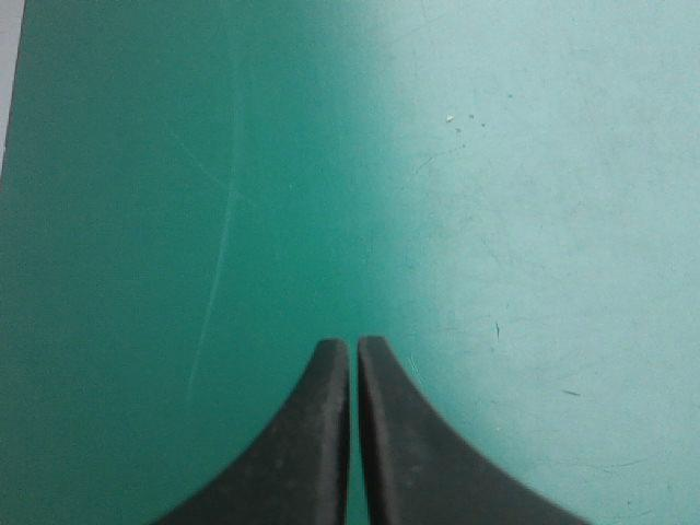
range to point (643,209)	327 mm
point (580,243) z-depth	328 mm
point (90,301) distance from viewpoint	378 mm
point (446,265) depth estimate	339 mm
